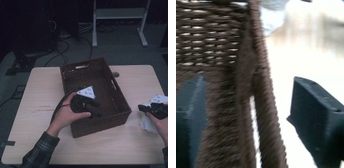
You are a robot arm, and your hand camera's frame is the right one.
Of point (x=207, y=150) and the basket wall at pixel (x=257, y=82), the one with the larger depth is point (x=207, y=150).
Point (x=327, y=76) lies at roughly 0.331 metres from the camera.
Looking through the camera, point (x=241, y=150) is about 0.228 metres away.
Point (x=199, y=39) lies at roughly 0.235 metres from the camera.
